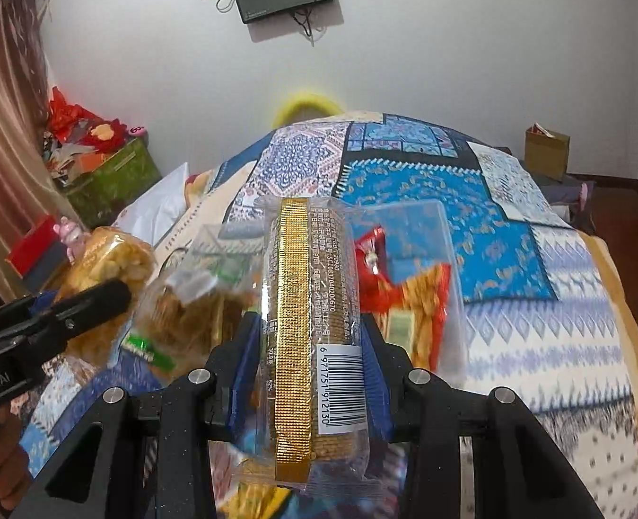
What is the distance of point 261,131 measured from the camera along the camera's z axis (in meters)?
1.347

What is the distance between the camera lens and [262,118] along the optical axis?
1.290 m

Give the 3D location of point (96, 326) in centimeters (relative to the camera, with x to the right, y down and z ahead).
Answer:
(-10.5, 3.3, 10.7)

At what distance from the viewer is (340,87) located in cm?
113.3

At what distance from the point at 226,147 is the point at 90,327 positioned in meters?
1.519

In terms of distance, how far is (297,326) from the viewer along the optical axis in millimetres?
99

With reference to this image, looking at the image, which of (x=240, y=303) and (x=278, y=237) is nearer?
(x=278, y=237)

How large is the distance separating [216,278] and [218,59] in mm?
1339

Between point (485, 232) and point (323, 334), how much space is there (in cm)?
27.5

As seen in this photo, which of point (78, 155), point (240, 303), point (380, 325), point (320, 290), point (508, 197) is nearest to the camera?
point (320, 290)

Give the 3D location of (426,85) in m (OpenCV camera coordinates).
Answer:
(0.478, -0.746, 1.050)

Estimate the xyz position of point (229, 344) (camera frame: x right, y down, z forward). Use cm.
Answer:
(-3.0, 2.8, 9.2)

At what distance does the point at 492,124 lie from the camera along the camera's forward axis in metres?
1.092

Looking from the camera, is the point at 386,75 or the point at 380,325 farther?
the point at 386,75

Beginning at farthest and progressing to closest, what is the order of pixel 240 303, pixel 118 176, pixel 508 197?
pixel 118 176, pixel 508 197, pixel 240 303

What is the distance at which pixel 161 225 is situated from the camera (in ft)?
2.621

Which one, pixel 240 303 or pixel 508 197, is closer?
pixel 240 303

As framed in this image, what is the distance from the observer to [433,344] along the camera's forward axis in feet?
0.583

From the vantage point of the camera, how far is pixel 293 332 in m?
0.098

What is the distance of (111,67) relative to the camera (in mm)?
1088

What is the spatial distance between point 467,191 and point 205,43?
52.77 inches

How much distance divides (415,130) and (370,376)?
530mm

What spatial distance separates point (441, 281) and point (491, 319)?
0.089 meters
